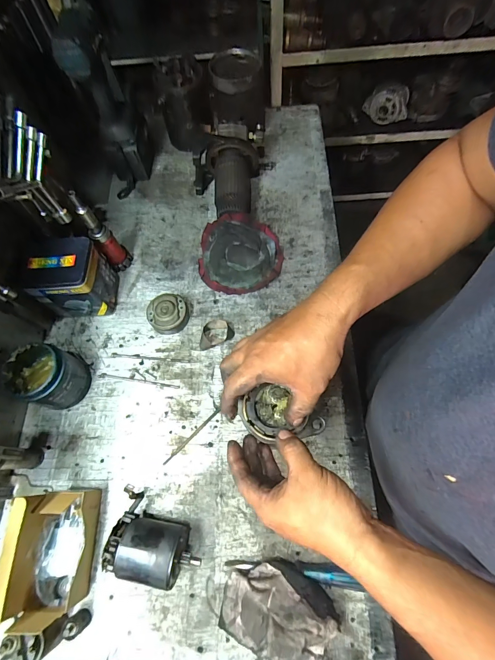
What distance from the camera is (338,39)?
45.53 inches

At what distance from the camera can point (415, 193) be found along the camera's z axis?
1.079 feet

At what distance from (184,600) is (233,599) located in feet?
0.237

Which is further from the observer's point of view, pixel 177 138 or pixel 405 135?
pixel 405 135

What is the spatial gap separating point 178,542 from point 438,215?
50.0cm

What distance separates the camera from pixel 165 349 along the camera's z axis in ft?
1.989

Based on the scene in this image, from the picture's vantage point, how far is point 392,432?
1.174ft

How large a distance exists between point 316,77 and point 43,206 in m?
1.369

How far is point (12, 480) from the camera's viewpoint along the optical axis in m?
0.535

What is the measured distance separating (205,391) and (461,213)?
442 mm

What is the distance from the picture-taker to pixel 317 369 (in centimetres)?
31.2

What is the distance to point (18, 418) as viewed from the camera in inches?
22.34

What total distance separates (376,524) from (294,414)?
0.122 meters

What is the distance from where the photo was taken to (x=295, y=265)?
66.1 cm

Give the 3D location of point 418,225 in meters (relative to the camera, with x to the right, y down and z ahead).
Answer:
(0.169, -0.104, 0.322)

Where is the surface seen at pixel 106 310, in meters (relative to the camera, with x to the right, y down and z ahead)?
(-0.269, -0.038, 0.627)

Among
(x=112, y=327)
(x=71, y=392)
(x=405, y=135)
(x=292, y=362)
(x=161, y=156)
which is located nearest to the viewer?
(x=292, y=362)

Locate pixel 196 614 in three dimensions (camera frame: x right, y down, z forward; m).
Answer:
(-0.070, 0.394, 0.456)

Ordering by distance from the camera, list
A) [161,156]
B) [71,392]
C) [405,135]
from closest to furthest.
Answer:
[71,392], [161,156], [405,135]

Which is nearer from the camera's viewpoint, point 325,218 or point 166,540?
point 166,540

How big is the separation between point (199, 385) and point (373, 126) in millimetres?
1544

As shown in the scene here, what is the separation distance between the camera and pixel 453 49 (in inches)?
50.98

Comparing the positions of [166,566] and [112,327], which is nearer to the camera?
[166,566]
